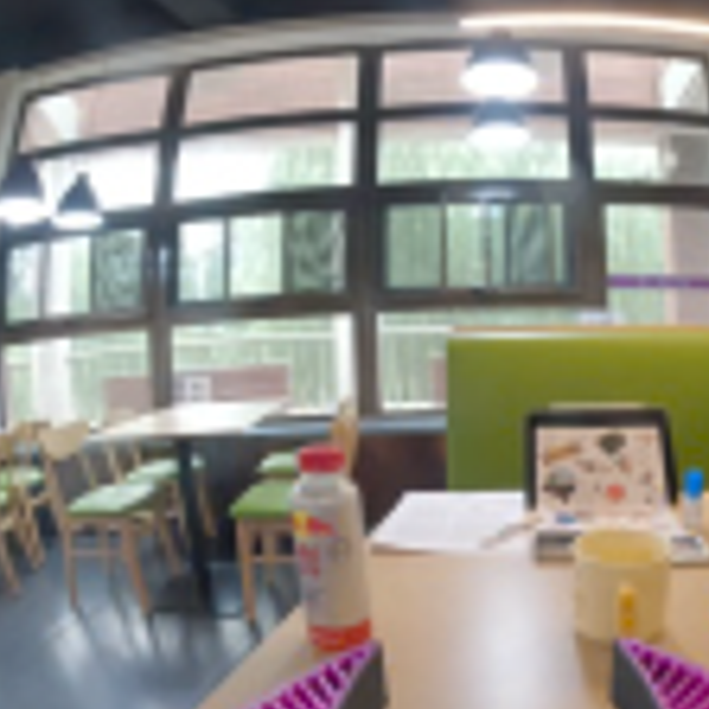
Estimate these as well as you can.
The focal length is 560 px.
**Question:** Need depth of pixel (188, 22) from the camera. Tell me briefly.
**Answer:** 3.17 meters.

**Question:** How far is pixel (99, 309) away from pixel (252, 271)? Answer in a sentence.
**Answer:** The distance is about 1.12 meters.

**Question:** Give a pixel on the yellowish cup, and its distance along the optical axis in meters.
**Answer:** (622, 571), 0.39 meters

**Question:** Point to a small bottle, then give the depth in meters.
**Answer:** (328, 546), 0.45 meters

